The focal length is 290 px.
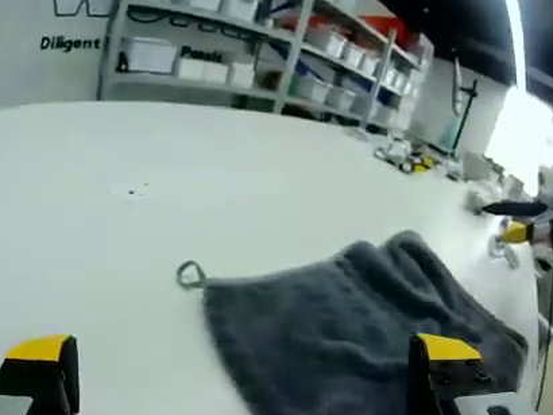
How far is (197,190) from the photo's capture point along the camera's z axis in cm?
41.5

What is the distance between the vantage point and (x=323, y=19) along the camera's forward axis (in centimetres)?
298.1

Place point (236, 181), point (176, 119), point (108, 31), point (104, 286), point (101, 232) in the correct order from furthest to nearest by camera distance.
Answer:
point (108, 31) → point (176, 119) → point (236, 181) → point (101, 232) → point (104, 286)

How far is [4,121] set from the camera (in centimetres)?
43.2

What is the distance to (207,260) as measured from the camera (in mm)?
292

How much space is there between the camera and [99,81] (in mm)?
1920

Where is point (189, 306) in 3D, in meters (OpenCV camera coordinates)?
(-0.075, 0.087, 0.232)

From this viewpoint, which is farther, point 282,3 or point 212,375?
point 282,3

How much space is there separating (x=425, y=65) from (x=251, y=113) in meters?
4.72

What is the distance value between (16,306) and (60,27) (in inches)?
97.82

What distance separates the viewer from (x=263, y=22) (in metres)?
2.29

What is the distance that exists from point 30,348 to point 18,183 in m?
0.35

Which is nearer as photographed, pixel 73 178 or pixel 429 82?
pixel 73 178

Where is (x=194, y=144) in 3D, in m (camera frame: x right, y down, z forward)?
(-0.172, -0.135, 0.583)

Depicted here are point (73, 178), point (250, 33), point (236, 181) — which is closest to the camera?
point (73, 178)

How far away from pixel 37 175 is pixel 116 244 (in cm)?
20.8

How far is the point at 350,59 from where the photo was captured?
282.2 cm

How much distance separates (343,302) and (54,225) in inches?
12.67

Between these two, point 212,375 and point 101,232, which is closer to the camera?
point 212,375

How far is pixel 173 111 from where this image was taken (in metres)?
0.80

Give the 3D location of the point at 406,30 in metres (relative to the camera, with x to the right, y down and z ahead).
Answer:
(2.408, -3.109, 3.978)

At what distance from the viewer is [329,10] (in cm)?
245.8

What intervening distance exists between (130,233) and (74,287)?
0.10 meters
